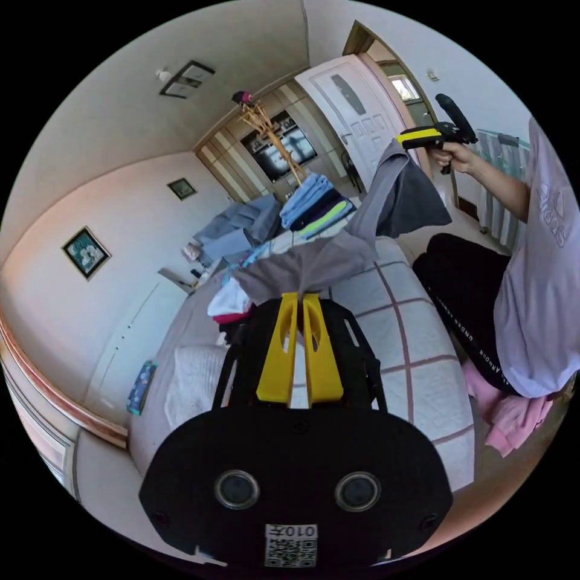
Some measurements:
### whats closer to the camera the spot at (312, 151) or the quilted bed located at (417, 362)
quilted bed located at (417, 362)

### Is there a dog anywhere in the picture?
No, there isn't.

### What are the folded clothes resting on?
They are resting on a bed with a pale quilted cover.

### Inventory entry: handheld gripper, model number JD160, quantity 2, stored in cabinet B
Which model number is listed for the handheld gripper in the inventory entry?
JD160

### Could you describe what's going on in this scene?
A fisheye view shows a gripper with yellow fingers holding one part of a grey cloth, while a person on the right holds a similar black and yellow gripper near another part of it. Other clothes lie nearby, some of them in a folded stack. Framed pictures hang on the pale walls, and a wooden coat rack stands in the background.

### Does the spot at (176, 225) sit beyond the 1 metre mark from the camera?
yes

